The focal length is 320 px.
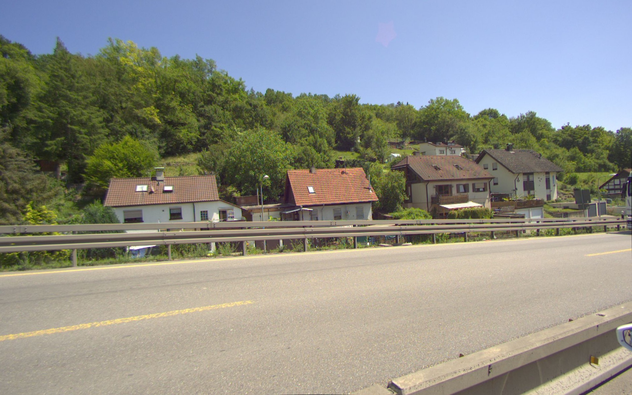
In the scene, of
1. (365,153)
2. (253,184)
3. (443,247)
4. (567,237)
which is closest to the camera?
(443,247)

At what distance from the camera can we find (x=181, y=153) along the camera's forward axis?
6320cm

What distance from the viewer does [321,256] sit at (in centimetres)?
866

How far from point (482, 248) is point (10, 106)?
2827 inches

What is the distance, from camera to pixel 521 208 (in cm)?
4940

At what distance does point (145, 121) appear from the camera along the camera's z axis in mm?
57395

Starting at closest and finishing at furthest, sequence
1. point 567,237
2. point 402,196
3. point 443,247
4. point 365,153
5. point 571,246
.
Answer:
point 443,247 → point 571,246 → point 567,237 → point 402,196 → point 365,153

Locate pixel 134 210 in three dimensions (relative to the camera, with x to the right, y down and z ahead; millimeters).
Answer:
(-18928, 1024, 33418)

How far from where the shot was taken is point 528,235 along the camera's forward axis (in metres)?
15.3

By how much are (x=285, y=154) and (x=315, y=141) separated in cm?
1215

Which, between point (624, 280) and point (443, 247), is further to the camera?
point (443, 247)

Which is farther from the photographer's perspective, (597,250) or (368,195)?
(368,195)

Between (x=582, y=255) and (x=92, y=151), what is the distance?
5603 cm

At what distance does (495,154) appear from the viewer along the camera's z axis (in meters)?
61.9

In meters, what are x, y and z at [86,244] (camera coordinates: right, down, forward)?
(-5.26, 0.98, 7.36)

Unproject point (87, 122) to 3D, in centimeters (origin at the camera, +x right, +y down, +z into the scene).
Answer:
(-3153, -1009, 4425)

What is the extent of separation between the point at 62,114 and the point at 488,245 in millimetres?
53293

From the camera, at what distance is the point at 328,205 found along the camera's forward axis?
40184 millimetres

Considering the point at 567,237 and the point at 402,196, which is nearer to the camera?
the point at 567,237

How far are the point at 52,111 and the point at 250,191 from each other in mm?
28133

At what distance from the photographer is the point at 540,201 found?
2295 inches

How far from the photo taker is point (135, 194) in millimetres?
33775

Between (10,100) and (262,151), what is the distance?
4474cm
